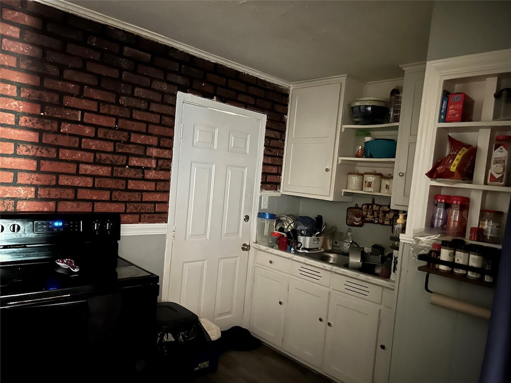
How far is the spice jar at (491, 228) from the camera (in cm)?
168.6
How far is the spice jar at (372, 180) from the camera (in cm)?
299.2
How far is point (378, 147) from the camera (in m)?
2.895
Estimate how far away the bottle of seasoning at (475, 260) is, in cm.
159.2
